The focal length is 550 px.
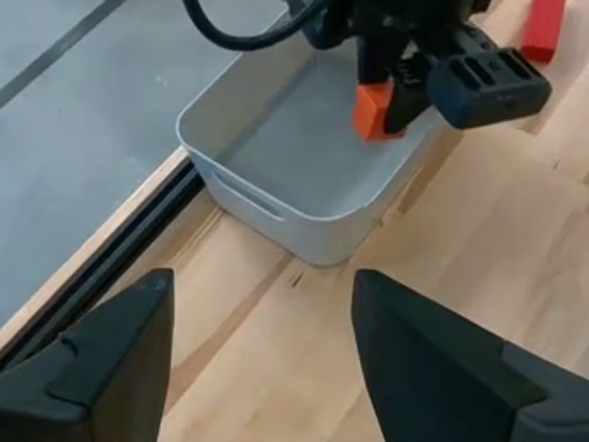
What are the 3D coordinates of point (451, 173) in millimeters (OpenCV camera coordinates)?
(113, -36, 423)

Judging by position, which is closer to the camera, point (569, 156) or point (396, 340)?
point (396, 340)

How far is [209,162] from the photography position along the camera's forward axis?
36.3 cm

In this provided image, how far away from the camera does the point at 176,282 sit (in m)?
0.39

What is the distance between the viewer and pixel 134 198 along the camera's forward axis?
0.42 meters

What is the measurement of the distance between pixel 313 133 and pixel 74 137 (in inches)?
54.74

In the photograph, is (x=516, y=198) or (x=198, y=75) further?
(x=198, y=75)

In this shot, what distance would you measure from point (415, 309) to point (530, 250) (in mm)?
326

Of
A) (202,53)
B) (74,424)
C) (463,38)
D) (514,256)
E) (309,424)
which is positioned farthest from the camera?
(202,53)

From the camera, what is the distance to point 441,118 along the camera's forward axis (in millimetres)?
393

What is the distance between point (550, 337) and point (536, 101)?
6.04 inches

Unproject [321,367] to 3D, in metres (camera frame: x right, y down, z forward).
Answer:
(0.016, 0.092, 0.354)

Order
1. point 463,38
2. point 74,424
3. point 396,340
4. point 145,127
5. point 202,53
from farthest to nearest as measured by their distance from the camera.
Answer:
point 202,53, point 145,127, point 463,38, point 396,340, point 74,424

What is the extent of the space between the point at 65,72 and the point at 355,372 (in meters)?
1.75

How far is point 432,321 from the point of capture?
0.283ft

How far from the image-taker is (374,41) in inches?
12.19

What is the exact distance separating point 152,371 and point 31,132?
1796 mm

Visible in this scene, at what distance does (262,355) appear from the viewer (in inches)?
14.16

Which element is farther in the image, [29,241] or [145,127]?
[145,127]

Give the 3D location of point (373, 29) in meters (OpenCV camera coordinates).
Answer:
(0.041, -0.102, 0.299)

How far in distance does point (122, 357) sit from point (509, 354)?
0.164 feet

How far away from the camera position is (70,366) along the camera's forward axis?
0.209ft

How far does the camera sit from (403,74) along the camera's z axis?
0.33 m
